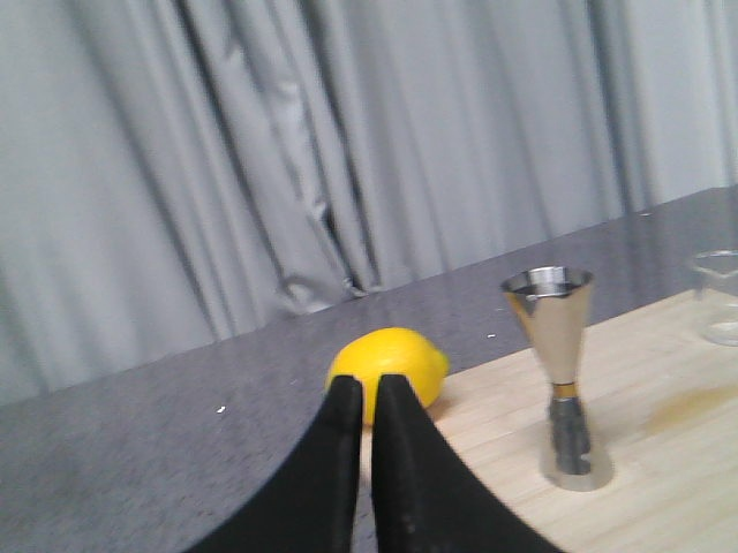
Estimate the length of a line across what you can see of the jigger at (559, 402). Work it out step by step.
Actual size ≈ 12.1 cm
Edge pixels: (545, 268), (569, 489)
Size in the image = √((569 - 545)² + (489 - 268)²) = 222 px
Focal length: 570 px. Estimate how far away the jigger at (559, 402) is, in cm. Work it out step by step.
Depth = focal length × actual size / size in the image = 570 × 12.1 / 222 = 31.1 cm
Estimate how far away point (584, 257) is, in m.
0.76
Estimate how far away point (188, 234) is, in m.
0.70
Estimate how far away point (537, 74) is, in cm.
86.1
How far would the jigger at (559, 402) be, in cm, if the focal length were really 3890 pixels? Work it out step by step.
Depth = focal length × actual size / size in the image = 3890 × 12.1 / 222 = 212.0 cm
